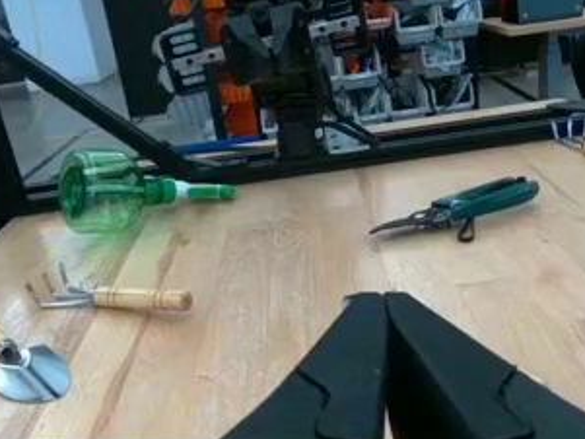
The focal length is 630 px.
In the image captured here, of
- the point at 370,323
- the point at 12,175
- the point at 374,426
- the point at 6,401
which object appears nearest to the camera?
the point at 374,426

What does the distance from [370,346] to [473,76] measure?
237.1 centimetres

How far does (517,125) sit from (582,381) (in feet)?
1.548

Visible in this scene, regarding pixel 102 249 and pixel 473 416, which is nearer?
pixel 473 416

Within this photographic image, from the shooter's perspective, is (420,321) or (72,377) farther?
(72,377)

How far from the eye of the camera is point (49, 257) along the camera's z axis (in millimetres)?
638

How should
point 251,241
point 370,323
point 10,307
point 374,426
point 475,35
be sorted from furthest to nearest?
point 475,35, point 251,241, point 10,307, point 370,323, point 374,426

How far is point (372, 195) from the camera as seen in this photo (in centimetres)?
66.7

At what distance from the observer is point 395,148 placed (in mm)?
749

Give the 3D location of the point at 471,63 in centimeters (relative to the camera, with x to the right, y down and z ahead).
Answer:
(65.9, -57.5, 228.3)

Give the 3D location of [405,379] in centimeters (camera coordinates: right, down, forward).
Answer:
(1.5, 2.2, 8.5)

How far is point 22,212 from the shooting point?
774mm

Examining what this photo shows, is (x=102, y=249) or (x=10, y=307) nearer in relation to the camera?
(x=10, y=307)

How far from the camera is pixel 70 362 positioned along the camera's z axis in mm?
452

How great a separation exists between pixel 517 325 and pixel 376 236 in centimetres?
18.7

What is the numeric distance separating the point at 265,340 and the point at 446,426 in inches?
14.86

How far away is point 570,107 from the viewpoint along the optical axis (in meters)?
0.763

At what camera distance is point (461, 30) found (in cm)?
213.0

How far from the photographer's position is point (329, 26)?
22.10 inches

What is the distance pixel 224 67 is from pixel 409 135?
0.975 ft

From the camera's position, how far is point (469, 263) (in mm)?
498

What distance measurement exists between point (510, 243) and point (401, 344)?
0.461m

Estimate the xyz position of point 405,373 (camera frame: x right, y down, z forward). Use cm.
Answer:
(1.5, 2.1, 8.5)
